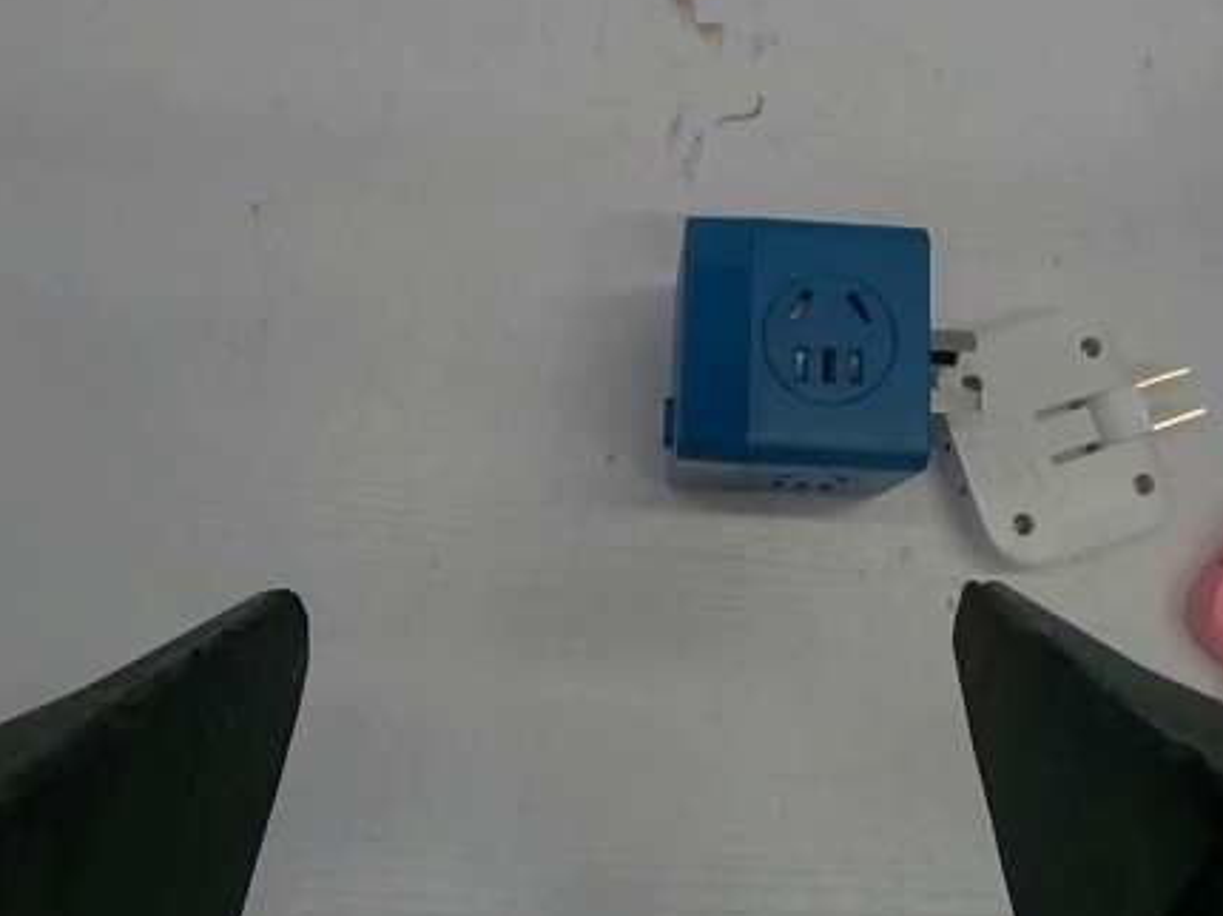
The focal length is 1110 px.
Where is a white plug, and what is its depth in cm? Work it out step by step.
Pixel: (1048, 416)
Endpoints: (1046, 316), (1103, 545)
Span in pixels = √((1103 − 1046)² + (545 − 316)²) = 236 px
Real span ≈ 6.4 cm
Distance = focal length × real span ÷ span in pixels = 1110 × 6.4 ÷ 236 = 30.1 cm
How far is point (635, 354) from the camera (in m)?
0.313
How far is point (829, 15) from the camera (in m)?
0.336
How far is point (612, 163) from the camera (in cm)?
32.3
